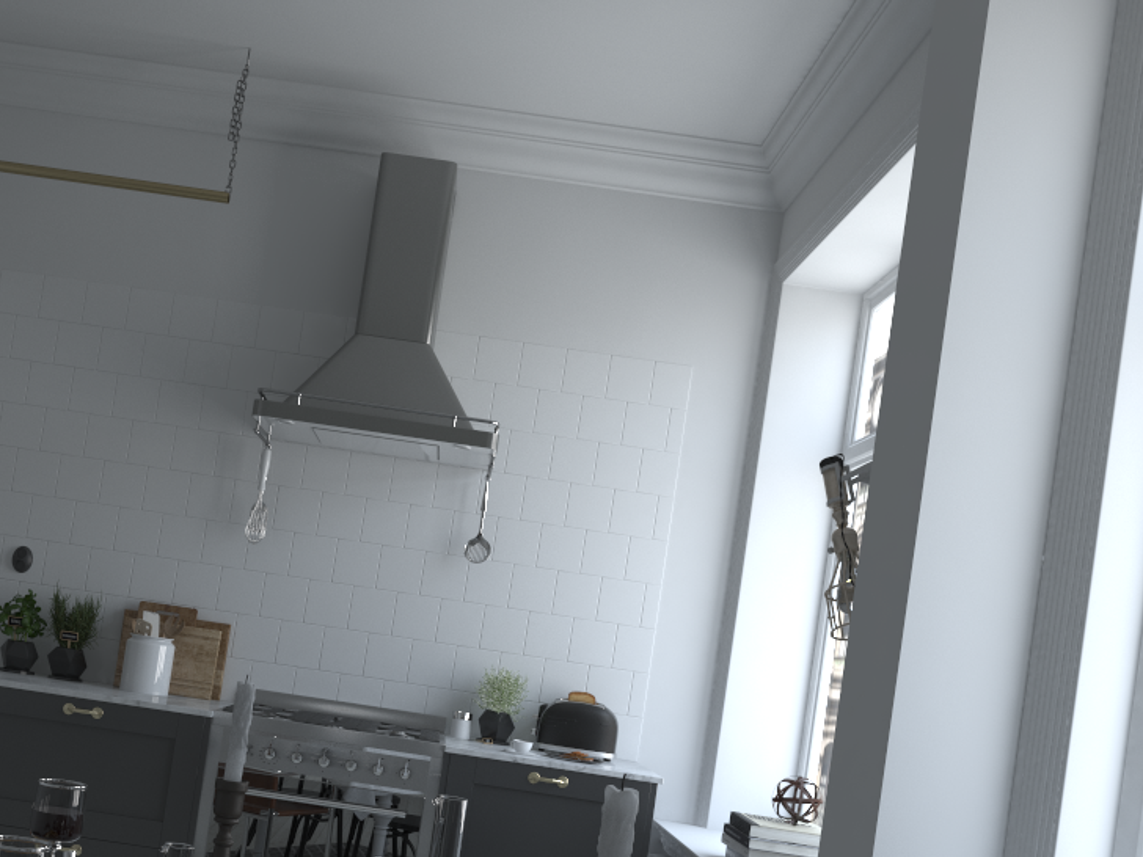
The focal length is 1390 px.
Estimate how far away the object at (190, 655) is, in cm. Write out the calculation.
Opposite edges: (119, 644), (225, 662)
Real size ≈ 40.0 cm
Apparent size = sqrt((225 - 119)^2 + (662 - 644)^2) = 108 px
Depth = focal length * real size / apparent size = 1390 * 40.0 / 108 = 514.8 cm
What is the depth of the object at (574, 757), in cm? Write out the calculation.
Opposite edges: (541, 750), (607, 761)
Real size ≈ 23.4 cm
Apparent size = sqrt((607 - 541)^2 + (761 - 750)^2) = 67 px
Depth = focal length * real size / apparent size = 1390 * 23.4 / 67 = 485.5 cm
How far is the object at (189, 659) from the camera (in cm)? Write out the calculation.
Opposite edges: (119, 642), (227, 658)
Real size ≈ 40.8 cm
Apparent size = sqrt((227 - 119)^2 + (658 - 642)^2) = 109 px
Depth = focal length * real size / apparent size = 1390 * 40.8 / 109 = 520.3 cm
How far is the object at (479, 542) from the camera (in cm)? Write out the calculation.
Opposite edges: (488, 480), (465, 558)
Real size ≈ 30.0 cm
Apparent size = sqrt((488 - 465)^2 + (558 - 480)^2) = 81 px
Depth = focal length * real size / apparent size = 1390 * 30.0 / 81 = 514.8 cm
